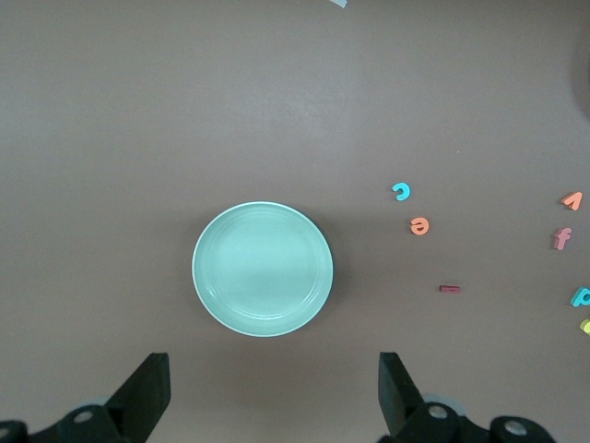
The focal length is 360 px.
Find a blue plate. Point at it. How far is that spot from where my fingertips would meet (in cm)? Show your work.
Where the fingertips would meet: pixel (275, 360), depth ≈ 16.4 cm
Blue plate: pixel (263, 269), depth ≈ 52.3 cm
Ahead = object depth - fingertip depth = 52.3 - 16.4 = 35.9 cm
Right of the fingertips ≈ -4.0 cm
Down from the fingertips ≈ 0.2 cm
Total distance = sqrt(ahead^2 + right^2 + down^2) = sqrt(35.9^2 + (-4.0)^2 + 0.2^2) = 36.1 cm
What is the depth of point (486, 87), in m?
0.476
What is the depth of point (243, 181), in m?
0.503
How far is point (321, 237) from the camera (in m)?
0.493
